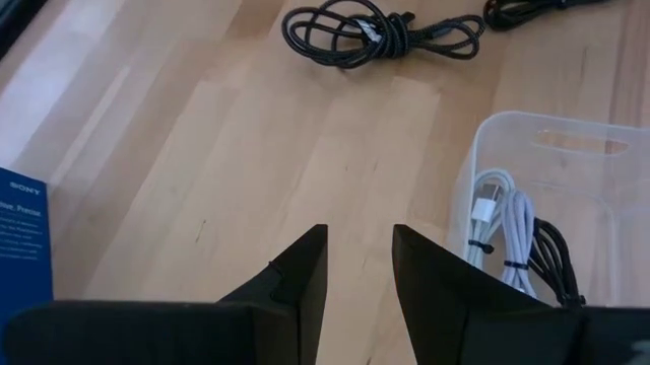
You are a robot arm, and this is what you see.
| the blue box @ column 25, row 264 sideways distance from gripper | 25.6 cm left. |
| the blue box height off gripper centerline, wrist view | 9.5 cm down. |
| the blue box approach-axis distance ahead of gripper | 12.9 cm. |
